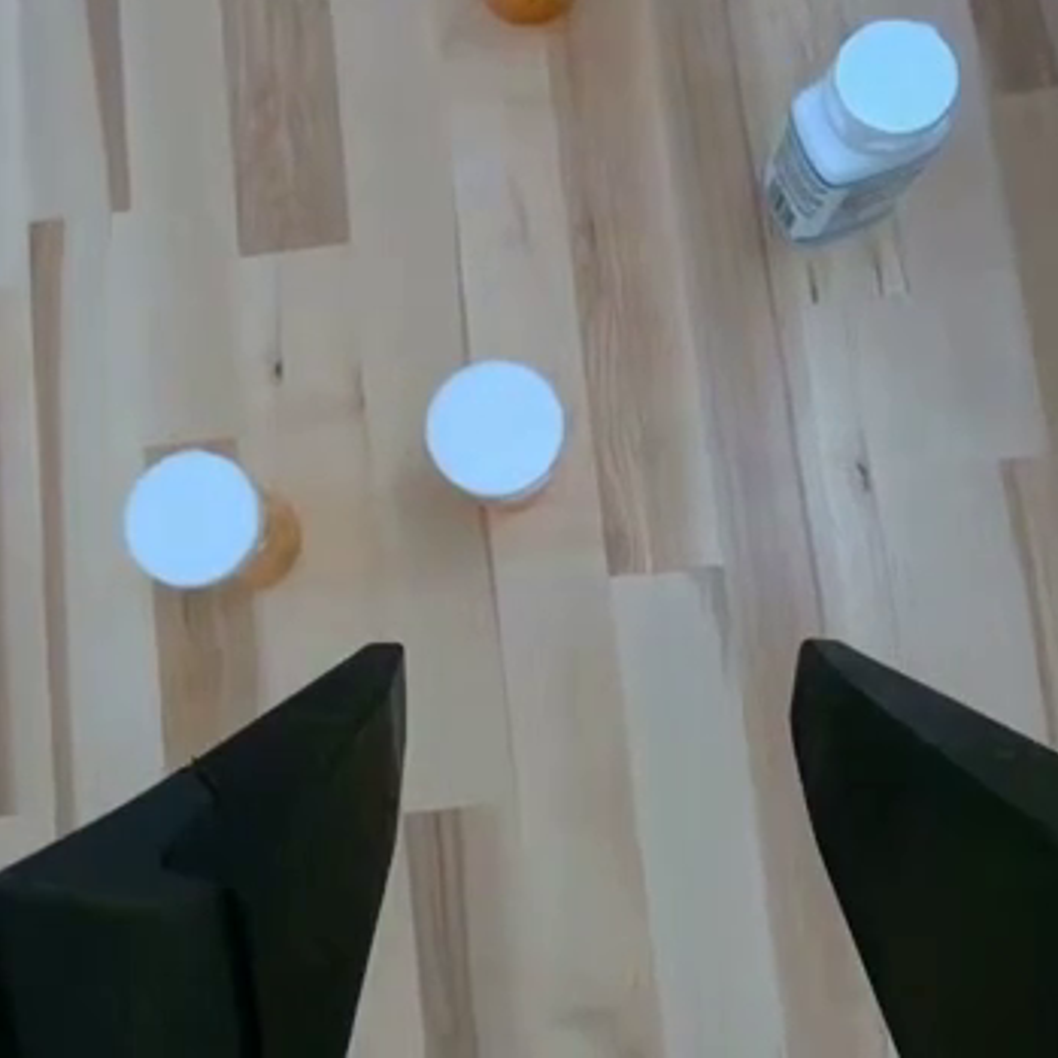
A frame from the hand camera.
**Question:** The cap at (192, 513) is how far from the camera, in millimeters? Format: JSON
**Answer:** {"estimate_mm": 321}

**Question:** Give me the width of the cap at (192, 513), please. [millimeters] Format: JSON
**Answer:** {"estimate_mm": 45}

